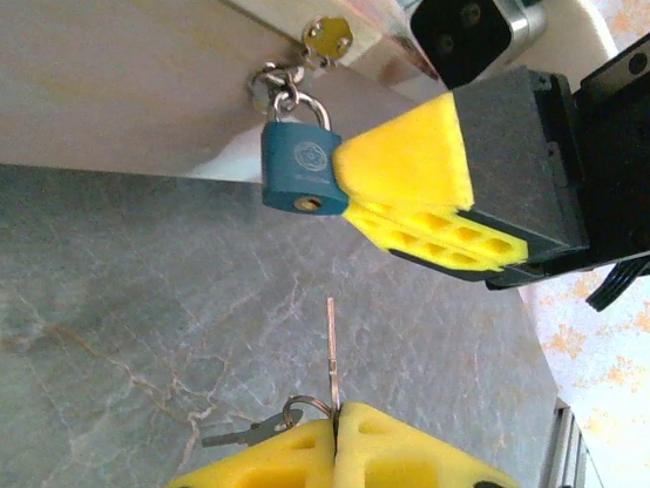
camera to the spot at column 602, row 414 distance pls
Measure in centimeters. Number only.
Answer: 71.3
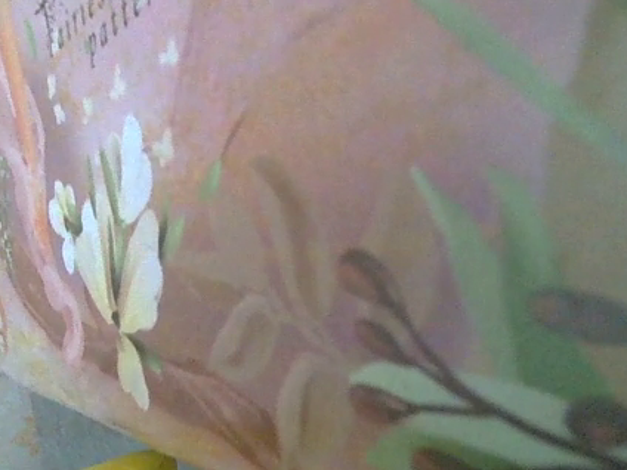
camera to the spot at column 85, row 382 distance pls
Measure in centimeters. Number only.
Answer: 9.5
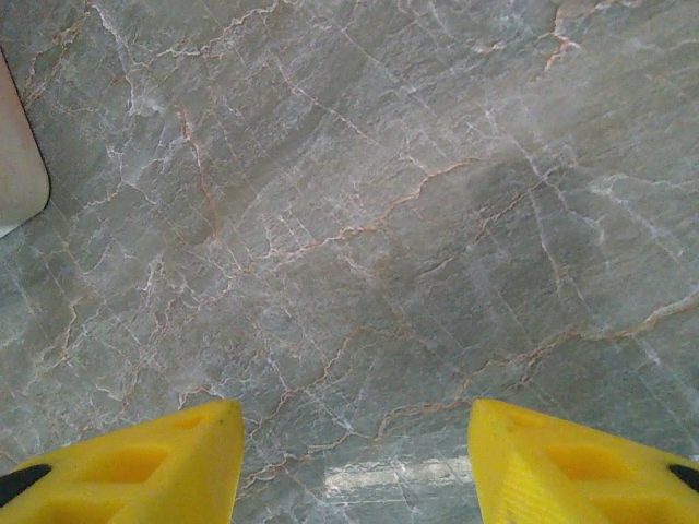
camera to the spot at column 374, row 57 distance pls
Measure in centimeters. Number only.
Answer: 11.3
